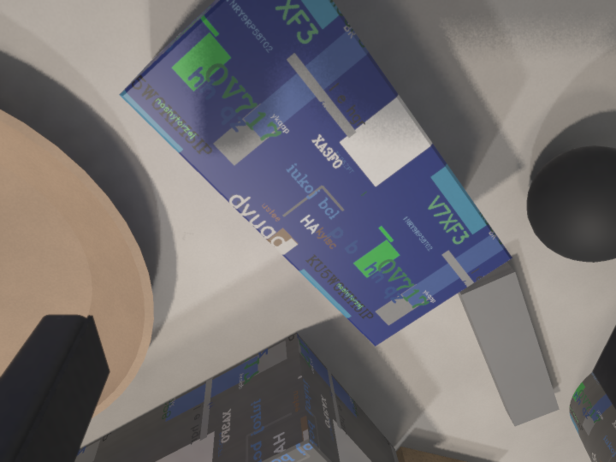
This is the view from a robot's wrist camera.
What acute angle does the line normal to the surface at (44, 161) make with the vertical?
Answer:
35°
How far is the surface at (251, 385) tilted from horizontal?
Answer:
90°
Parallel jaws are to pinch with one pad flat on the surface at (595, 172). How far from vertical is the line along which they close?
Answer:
63°
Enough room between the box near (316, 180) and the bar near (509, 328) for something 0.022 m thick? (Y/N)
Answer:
Y
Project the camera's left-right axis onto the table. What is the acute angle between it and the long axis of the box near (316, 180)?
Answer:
51°
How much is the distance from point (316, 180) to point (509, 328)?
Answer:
0.126 m
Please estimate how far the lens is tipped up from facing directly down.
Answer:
30°
